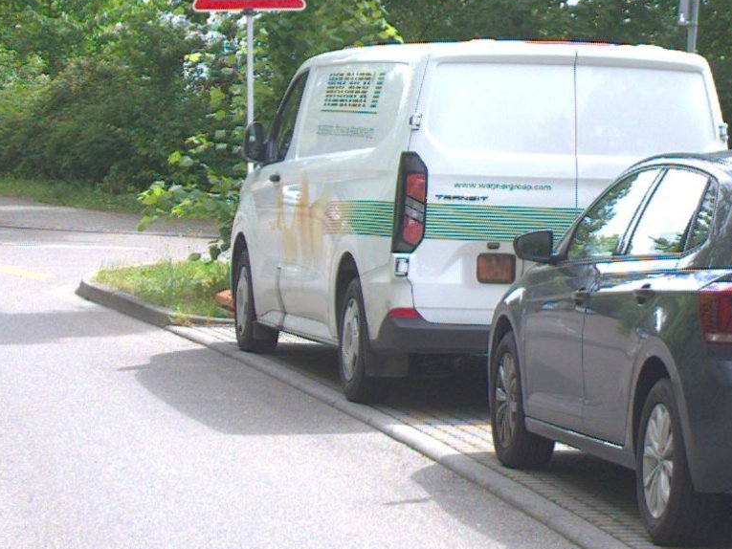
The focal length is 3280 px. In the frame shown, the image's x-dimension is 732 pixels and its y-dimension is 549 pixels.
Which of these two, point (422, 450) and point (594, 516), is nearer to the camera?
point (594, 516)

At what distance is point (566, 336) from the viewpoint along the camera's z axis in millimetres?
13784

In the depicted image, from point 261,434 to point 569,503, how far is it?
3489mm

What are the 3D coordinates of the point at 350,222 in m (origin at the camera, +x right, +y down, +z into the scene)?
(-0.09, -0.29, 18.39)

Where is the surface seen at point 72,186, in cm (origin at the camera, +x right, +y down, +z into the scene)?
(-397, -118, 4418)

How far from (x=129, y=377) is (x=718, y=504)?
8.55 metres

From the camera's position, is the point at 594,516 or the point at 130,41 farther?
the point at 130,41

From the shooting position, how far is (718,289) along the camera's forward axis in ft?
38.5

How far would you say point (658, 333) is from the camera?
12.4 m

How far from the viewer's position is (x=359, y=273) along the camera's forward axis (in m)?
17.9

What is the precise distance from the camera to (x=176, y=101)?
4320 centimetres

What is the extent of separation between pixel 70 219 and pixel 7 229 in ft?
5.70

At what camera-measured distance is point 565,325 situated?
45.4 ft

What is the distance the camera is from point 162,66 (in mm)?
45981

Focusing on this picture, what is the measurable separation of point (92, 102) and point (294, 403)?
94.3 ft

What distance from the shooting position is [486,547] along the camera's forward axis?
12.3 metres

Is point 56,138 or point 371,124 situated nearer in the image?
point 371,124

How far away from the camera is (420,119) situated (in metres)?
17.2

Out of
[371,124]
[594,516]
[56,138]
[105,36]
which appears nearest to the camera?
[594,516]

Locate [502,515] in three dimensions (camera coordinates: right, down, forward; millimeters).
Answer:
(552, 965, 13265)

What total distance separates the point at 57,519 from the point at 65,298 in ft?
44.6

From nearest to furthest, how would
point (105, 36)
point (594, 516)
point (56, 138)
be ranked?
point (594, 516), point (56, 138), point (105, 36)

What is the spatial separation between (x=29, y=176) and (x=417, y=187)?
100 ft
